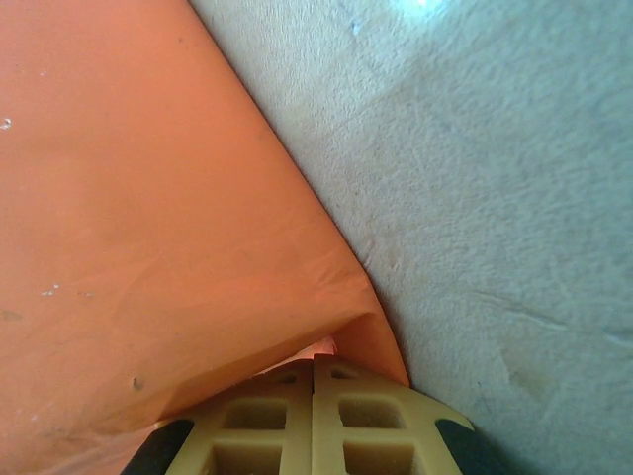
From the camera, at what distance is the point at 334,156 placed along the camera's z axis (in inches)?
2.75

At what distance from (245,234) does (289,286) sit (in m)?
0.013

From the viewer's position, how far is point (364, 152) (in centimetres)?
6.2

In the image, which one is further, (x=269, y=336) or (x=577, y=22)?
(x=269, y=336)

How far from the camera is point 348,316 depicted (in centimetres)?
6.7

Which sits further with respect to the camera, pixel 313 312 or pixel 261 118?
pixel 261 118

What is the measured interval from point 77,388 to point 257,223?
37 mm

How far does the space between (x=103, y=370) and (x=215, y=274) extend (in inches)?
0.85

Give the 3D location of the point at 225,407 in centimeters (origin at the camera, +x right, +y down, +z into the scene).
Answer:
(-1.6, 3.0, 6.9)

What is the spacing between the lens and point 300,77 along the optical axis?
0.071 metres

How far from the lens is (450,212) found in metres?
0.050

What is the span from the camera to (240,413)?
7.1cm

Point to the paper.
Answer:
(148, 198)

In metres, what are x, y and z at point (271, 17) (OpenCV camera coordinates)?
(-0.008, -0.041, 0.072)

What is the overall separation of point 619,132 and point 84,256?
71 millimetres

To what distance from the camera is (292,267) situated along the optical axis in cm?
7.1

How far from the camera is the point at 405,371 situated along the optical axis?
7.4cm

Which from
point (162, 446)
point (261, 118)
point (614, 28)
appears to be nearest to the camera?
point (614, 28)
